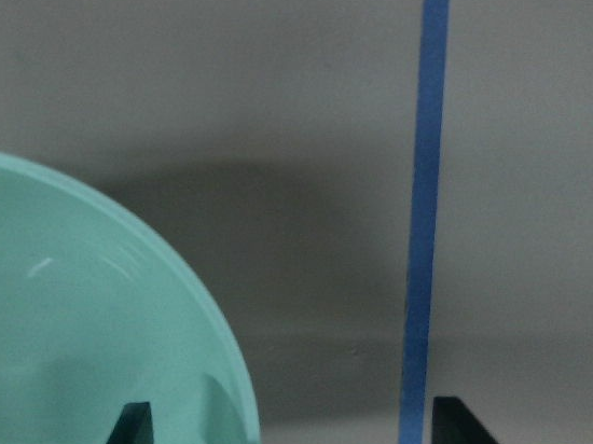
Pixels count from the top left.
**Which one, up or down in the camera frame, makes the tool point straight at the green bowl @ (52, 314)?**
up

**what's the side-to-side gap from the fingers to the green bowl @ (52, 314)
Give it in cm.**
left: 8.2

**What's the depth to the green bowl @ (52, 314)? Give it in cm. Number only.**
17.6

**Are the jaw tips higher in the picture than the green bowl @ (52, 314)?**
no

